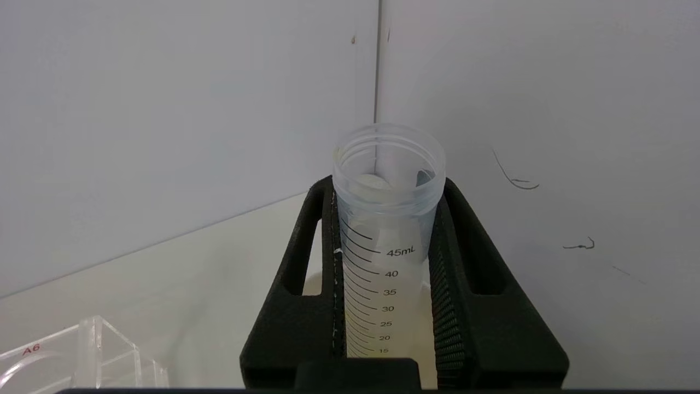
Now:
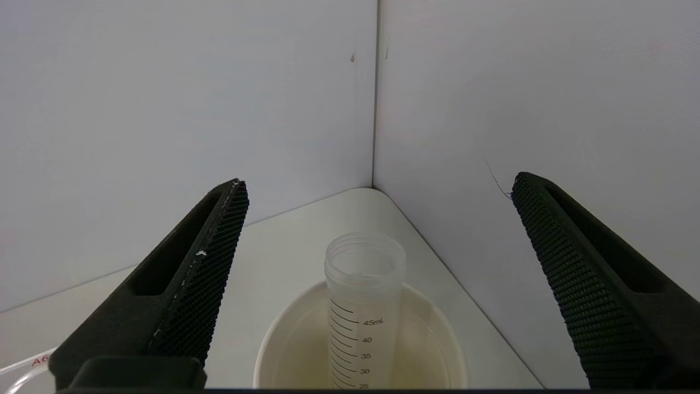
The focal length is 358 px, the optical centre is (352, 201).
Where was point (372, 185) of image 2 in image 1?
[373, 172]
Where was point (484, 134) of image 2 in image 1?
[490, 119]
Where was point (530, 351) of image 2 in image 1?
hidden
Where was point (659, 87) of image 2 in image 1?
[684, 65]
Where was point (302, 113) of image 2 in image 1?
[300, 98]
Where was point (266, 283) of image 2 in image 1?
[264, 272]
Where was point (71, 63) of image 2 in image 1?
[57, 40]
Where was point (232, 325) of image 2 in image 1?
[229, 315]
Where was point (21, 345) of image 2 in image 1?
[12, 334]
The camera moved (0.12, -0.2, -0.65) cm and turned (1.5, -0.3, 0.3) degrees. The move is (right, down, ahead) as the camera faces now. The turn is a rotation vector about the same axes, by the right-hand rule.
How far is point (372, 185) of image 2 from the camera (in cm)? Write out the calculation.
Match in image 1: (373, 172)
Lens distortion: small
Without the rotation = (373, 172) rotated by (-1.5, 0.3, -0.3) degrees = (375, 181)
Shift in y = 181 - 185 = -4 px, too small to triangulate
Estimated depth ≈ 34.2 cm
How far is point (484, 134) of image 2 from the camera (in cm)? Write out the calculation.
Match in image 1: (490, 119)
Lens distortion: small
Without the rotation = (490, 119) rotated by (-1.5, 0.3, -0.3) degrees = (491, 128)
Shift in x = 491 - 484 = 7 px, too small to triangulate
Estimated depth ≈ 18.4 cm
